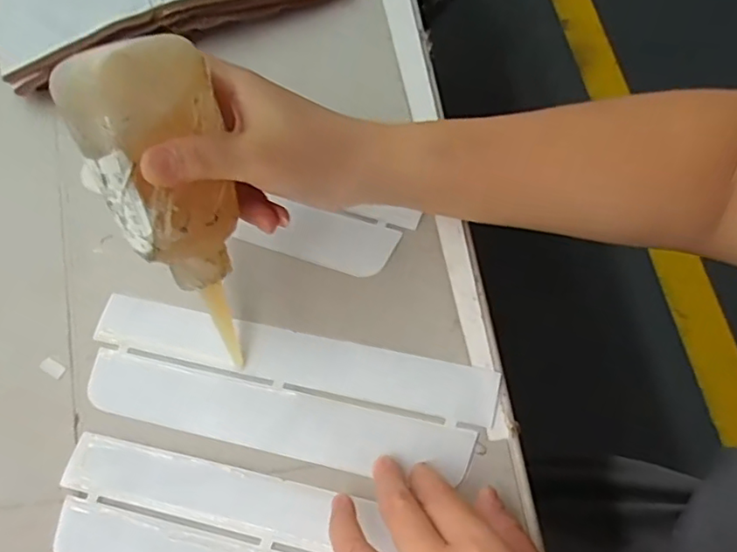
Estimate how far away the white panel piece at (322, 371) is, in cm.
32.8
